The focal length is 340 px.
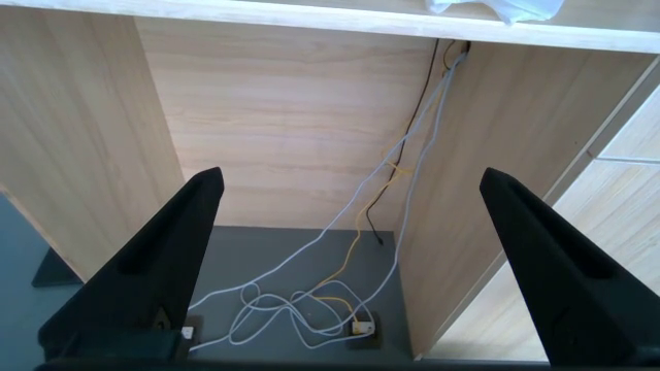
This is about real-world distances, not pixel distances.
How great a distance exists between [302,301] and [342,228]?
0.295 meters

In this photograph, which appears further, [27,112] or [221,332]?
[221,332]

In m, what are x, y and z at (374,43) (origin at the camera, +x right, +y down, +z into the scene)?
(0.099, -0.339, 0.785)

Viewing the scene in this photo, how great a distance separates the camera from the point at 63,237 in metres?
0.579

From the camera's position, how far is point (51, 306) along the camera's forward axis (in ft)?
3.332

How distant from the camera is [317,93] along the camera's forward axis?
2.866ft

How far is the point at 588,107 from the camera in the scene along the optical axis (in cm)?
43.2

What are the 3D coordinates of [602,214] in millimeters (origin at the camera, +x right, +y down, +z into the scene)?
(374, 28, 483)

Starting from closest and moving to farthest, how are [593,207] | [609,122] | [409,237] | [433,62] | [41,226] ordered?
[609,122], [593,207], [41,226], [433,62], [409,237]

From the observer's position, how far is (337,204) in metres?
1.164

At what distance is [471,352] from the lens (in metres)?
0.900

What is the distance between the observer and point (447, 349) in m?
0.878

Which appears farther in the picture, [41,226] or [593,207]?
[41,226]

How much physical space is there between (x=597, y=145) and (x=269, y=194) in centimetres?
87.9

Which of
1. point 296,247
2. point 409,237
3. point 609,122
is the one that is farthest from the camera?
point 296,247

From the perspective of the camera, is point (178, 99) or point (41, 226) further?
point (178, 99)

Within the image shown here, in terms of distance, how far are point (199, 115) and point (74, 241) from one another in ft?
1.427

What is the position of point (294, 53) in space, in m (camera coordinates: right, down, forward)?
(-0.085, -0.325, 0.801)

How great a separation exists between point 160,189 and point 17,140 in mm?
433

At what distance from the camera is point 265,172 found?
105.8cm

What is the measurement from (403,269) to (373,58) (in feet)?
2.162

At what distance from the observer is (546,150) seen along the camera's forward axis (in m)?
0.505

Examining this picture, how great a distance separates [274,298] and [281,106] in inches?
22.90
